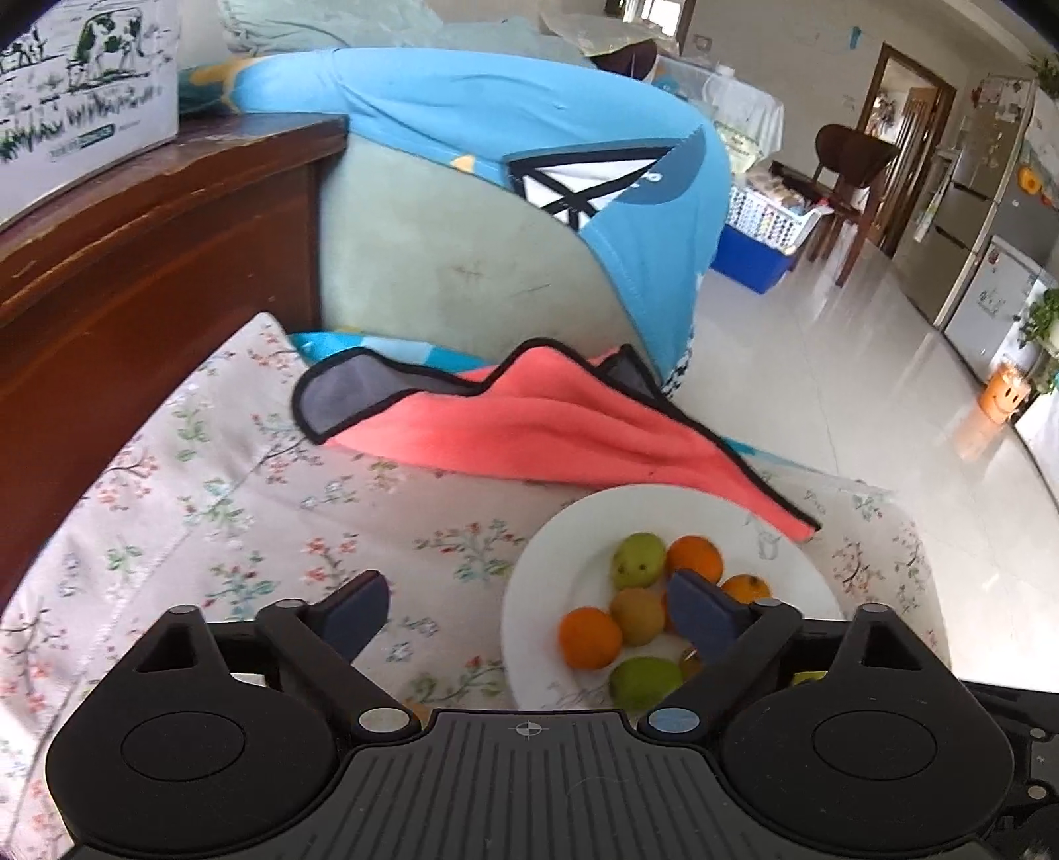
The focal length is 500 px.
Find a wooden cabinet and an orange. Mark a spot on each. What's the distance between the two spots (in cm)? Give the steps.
Wooden cabinet: at (133, 265), depth ~ 18.5 cm
Orange: at (590, 639), depth ~ 20.5 cm
Gap in the image plane ~ 30.0 cm
Depth gap = 20.5 - 18.5 = 2.0 cm
Straight-line distance = sqrt(gap in the image plane**2 + depth gap**2) = sqrt(30.0**2 + 2.0**2) = 30.1 cm
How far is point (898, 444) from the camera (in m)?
1.074
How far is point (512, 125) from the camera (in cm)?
27.4
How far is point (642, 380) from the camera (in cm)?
37.2
